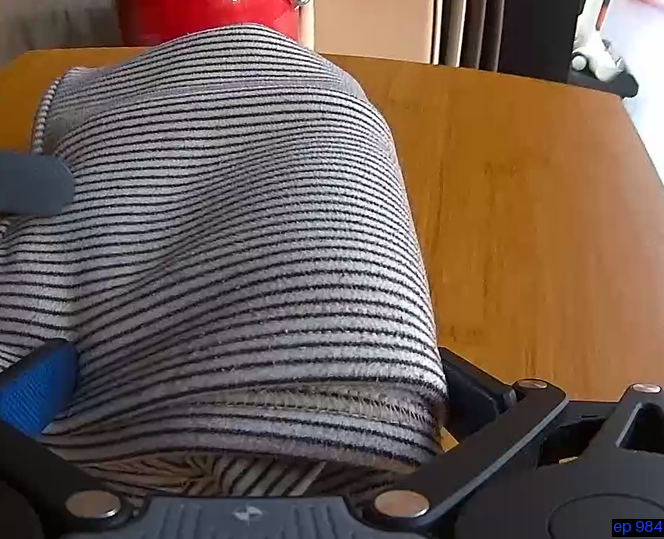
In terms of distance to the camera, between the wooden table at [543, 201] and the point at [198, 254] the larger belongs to the wooden table at [543, 201].
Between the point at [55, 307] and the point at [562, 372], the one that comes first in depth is the point at [55, 307].
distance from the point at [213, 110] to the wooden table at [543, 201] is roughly 17.2 centimetres
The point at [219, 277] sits 12.5 centimetres from the camera.
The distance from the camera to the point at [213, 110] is 17.3 centimetres.
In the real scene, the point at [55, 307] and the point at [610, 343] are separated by 20.1 centimetres, point to point.
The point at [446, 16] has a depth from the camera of 89.1 centimetres.
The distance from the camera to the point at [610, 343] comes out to 19.0 centimetres.
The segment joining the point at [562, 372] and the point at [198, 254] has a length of 13.9 centimetres.
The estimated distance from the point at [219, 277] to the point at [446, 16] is 93.6 centimetres.
